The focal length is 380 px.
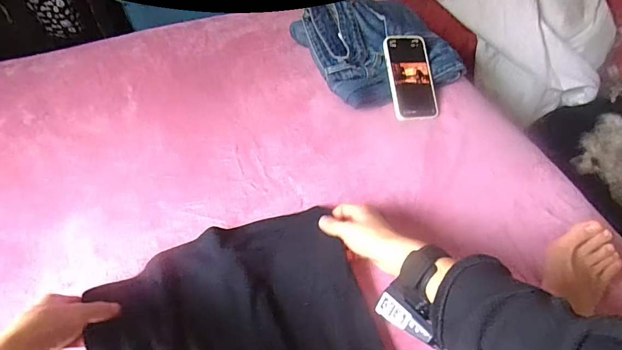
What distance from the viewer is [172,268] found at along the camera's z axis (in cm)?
47.5

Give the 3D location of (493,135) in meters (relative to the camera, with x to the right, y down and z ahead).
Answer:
(0.321, -0.069, 0.670)

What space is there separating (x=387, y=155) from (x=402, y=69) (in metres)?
0.181

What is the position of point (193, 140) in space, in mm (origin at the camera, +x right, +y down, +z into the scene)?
(-189, -55, 613)

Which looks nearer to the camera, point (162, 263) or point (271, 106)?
point (162, 263)

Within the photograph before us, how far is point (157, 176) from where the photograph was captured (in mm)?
570

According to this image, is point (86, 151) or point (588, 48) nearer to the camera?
point (86, 151)

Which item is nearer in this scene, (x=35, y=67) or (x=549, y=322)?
(x=549, y=322)

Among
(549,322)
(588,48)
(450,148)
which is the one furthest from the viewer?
(588,48)

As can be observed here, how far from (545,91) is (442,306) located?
0.972 meters

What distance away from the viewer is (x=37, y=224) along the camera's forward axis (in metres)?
0.520

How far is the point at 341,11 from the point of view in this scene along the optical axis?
2.307 ft

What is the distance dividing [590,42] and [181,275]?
3.874 feet

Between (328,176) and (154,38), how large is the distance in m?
0.450

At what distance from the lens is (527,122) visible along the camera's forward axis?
112.5 centimetres

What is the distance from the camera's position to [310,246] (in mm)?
503

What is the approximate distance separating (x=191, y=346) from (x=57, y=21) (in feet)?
3.085

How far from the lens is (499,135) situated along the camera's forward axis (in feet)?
2.196

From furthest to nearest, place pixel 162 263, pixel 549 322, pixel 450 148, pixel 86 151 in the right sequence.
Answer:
pixel 450 148
pixel 86 151
pixel 162 263
pixel 549 322

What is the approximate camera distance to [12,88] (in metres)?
0.654

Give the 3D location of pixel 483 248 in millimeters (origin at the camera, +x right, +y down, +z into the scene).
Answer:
(248, 105, 548)

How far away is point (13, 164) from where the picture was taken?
22.38 inches

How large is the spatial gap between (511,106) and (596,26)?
0.968 feet
